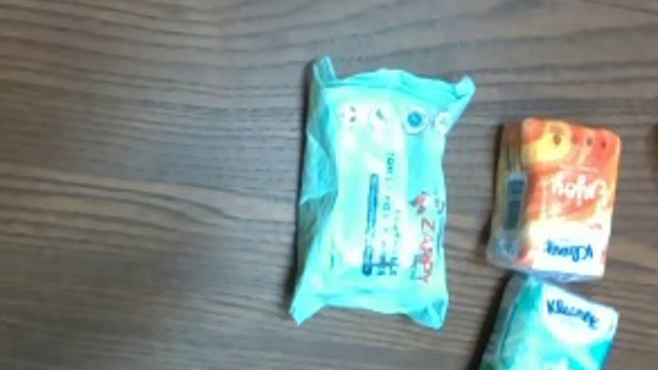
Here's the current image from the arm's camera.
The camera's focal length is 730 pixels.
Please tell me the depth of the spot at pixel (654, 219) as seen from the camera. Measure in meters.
Somewhere near 0.426 meters.
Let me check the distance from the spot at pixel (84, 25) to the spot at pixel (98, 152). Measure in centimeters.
~6.2 centimeters
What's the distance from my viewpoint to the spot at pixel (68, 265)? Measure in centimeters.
The depth is 34.8 centimeters.
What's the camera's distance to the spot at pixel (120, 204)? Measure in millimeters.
I'd estimate 354 millimeters.
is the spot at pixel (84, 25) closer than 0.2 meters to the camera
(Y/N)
N
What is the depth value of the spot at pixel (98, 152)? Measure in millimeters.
About 351 millimeters from the camera.
